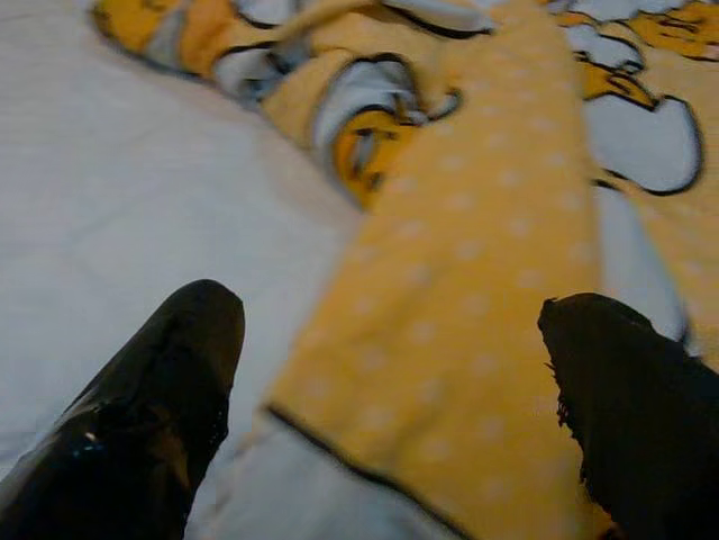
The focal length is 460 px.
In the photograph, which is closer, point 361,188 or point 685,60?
point 361,188

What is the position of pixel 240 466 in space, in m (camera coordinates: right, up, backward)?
(-0.055, -0.092, -0.213)

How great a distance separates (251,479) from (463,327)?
120 millimetres

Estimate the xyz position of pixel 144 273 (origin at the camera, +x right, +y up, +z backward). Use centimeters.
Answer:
(-12.8, -0.4, -27.2)

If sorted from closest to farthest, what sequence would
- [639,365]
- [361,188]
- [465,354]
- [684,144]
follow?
[639,365]
[465,354]
[361,188]
[684,144]

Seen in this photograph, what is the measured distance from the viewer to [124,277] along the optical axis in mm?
271

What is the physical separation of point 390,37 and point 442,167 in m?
0.126

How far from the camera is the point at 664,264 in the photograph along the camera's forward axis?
0.817 ft

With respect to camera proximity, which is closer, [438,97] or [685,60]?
[438,97]

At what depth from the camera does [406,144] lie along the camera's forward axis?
25.7cm

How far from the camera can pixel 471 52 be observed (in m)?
0.310

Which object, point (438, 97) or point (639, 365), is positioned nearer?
point (639, 365)

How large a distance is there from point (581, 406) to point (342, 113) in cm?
23.5

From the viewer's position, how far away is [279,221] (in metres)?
0.291

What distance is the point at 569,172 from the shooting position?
0.225 m

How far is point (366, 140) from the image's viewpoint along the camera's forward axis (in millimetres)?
269

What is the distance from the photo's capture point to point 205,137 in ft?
1.183

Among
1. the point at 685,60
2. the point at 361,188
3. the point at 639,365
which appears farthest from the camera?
the point at 685,60

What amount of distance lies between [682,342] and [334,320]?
16.1 cm

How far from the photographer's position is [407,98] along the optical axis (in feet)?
0.945

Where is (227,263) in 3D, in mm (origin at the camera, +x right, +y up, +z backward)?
(-79, 2, -272)

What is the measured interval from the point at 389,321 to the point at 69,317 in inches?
7.17

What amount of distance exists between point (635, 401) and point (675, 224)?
0.249 m
